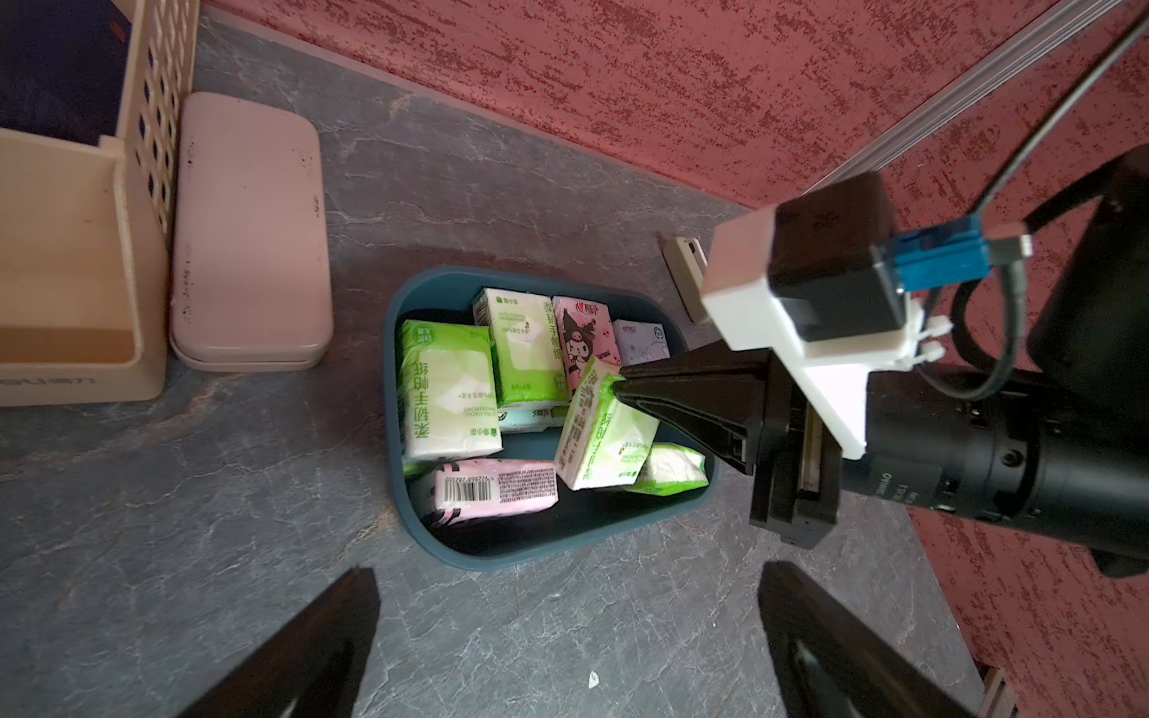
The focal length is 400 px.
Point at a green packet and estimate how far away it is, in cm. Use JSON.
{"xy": [444, 370], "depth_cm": 22.7}
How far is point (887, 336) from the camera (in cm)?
10.7
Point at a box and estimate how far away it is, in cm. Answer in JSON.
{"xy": [608, 432], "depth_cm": 23.2}
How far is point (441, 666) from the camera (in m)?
0.226
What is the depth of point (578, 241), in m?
0.425
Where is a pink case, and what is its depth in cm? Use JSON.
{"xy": [249, 248], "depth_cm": 22.4}
